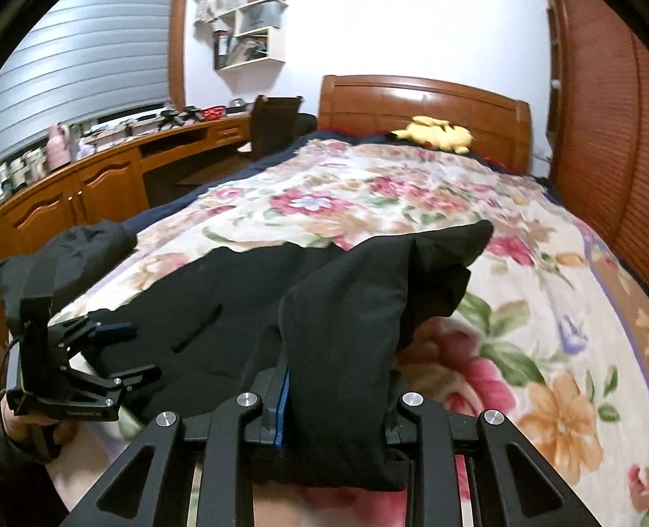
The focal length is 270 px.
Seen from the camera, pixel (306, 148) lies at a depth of 151.5 cm.
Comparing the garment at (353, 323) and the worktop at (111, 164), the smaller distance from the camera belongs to the garment.
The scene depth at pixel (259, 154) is 136.9 cm.
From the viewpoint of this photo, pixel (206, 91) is 173.5 cm away.
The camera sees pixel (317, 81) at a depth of 159.9 cm.
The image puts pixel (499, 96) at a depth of 118.7 cm.
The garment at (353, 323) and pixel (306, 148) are 158.7 cm apart.
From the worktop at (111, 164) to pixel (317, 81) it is 140.0 cm.
